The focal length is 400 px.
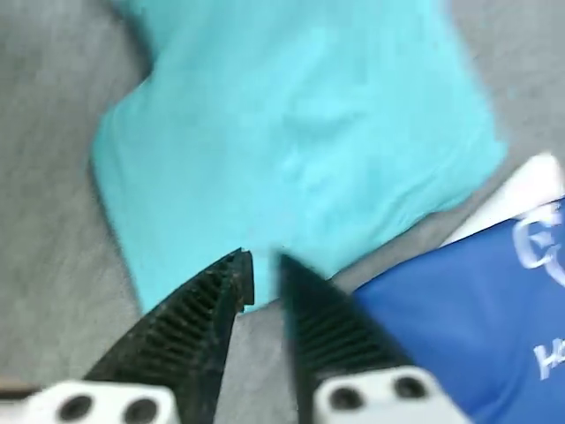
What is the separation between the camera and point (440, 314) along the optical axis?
0.206 m

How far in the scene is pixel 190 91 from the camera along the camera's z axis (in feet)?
0.666

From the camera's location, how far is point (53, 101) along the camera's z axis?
18.8cm

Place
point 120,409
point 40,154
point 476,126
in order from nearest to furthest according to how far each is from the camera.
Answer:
1. point 120,409
2. point 40,154
3. point 476,126

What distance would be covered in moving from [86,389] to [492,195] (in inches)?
10.00

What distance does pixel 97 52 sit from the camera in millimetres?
190

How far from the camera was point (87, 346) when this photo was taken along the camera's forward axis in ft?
0.668

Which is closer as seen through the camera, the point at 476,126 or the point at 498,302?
the point at 498,302

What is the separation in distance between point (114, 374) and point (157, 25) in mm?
169

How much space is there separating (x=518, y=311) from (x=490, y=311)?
1.8cm

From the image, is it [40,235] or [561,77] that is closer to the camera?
[40,235]

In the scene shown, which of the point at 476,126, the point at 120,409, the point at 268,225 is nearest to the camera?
the point at 120,409

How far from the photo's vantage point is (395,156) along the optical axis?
0.238m

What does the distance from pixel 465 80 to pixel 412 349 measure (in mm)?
160

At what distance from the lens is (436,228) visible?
25.1 centimetres

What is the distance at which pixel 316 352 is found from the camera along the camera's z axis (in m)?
0.089

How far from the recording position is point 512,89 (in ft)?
0.832

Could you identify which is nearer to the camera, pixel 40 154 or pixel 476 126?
pixel 40 154

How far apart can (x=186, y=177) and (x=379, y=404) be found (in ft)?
0.517

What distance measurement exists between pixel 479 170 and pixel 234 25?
17.3cm

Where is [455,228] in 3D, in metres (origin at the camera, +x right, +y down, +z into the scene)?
(0.113, 0.014, 0.255)

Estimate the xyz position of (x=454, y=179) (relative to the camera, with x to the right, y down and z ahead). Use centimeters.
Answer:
(11.0, -1.7, 25.0)

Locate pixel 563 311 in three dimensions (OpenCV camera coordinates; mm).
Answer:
(159, 58, 223)
